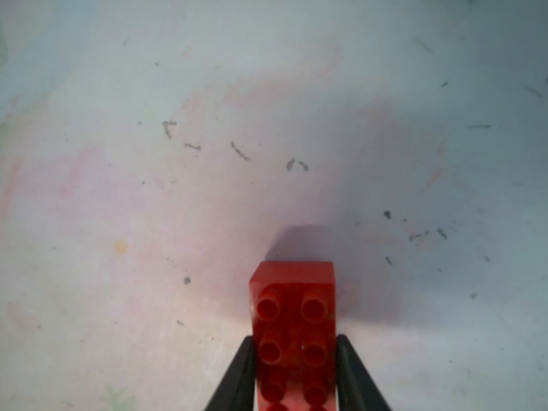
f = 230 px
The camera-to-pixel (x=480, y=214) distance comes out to 9.7 centimetres.
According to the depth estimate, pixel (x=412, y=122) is 9.5 centimetres from the camera.
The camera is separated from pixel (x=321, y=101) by 9.7 centimetres.
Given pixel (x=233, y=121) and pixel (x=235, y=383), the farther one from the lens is pixel (x=233, y=121).
